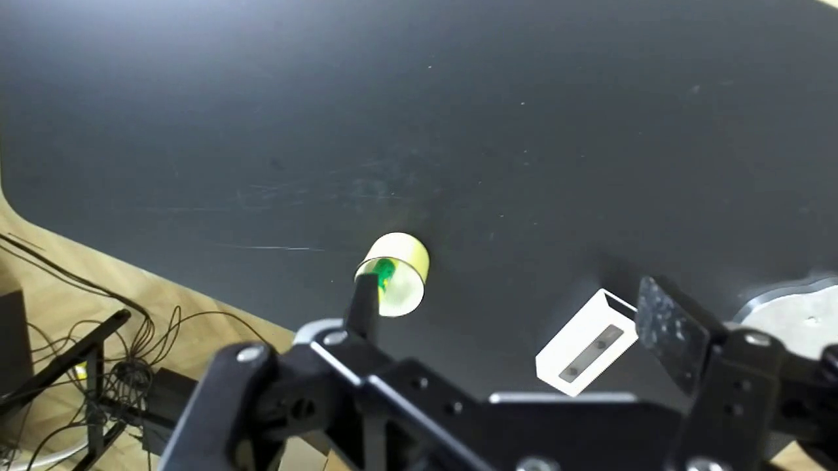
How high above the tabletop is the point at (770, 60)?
around 0 cm
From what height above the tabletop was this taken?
around 61 cm
